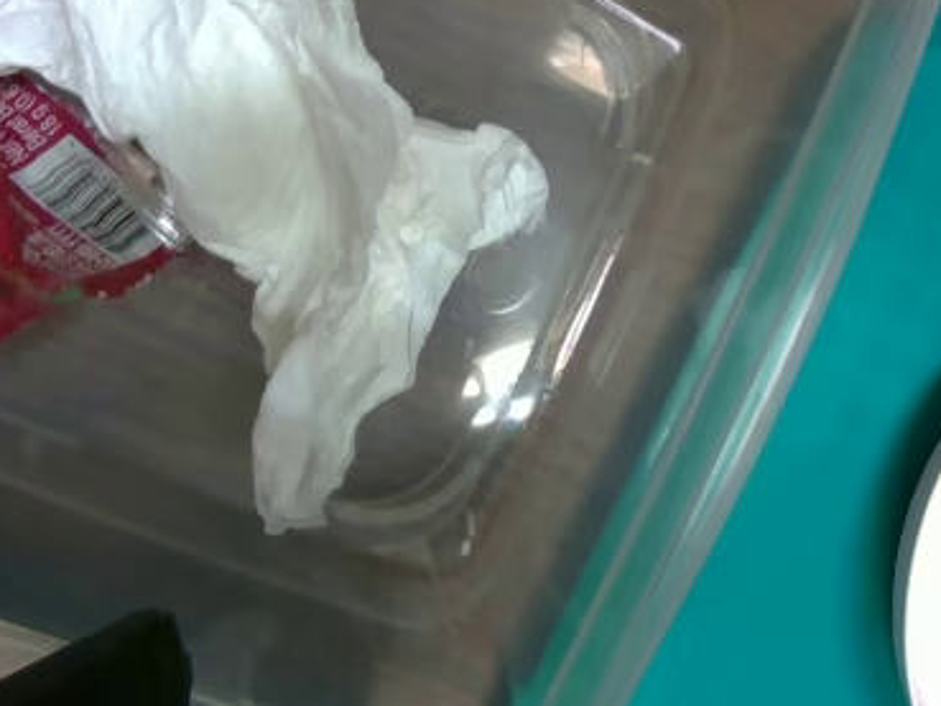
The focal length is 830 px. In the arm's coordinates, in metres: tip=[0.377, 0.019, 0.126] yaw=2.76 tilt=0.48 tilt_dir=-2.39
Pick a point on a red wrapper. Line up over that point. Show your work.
Red wrapper: pixel (3, 212)
Spot straight below the gripper: (478, 475)
Gap right in the image ≈ -0.102 m
Gap up in the image ≈ 0.063 m
Image right, in the arm's axes = (cos(yaw), sin(yaw)) = (cos(2.76), sin(2.76)) = (-0.928, 0.372)
Image up, in the arm's axes = (-sin(yaw), cos(yaw)) = (-0.372, -0.928)
Move = gap right × image right + gap up × image up = -0.102 × (-0.928, 0.372) + 0.063 × (-0.372, -0.928) = (0.071, -0.096) m
Goal = tip + move = (0.377, 0.019) + (0.071, -0.096) = (0.448, -0.077) m
Distance to move = √(0.071² + (-0.096)²) = 0.119 m
Lined up before the move (within 0.02 m)? 0.119 ≥ 0.02, so no
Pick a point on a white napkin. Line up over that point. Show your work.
White napkin: pixel (342, 194)
Spot straight below the gripper: (478, 475)
Gap right in the image ≈ -0.032 m
Gap up in the image ≈ 0.066 m
Image right, in the arm's axes = (cos(yaw), sin(yaw)) = (cos(2.76), sin(2.76)) = (-0.928, 0.372)
Image up, in the arm's axes = (-sin(yaw), cos(yaw)) = (-0.372, -0.928)
Move = gap right × image right + gap up × image up = -0.032 × (-0.928, 0.372) + 0.066 × (-0.372, -0.928) = (0.005, -0.073) m
Goal = tip + move = (0.377, 0.019) + (0.005, -0.073) = (0.382, -0.054) m
Distance to move = √(0.005² + (-0.073)²) = 0.073 m
Lined up before the move (within 0.02 m)? 0.073 ≥ 0.02, so no
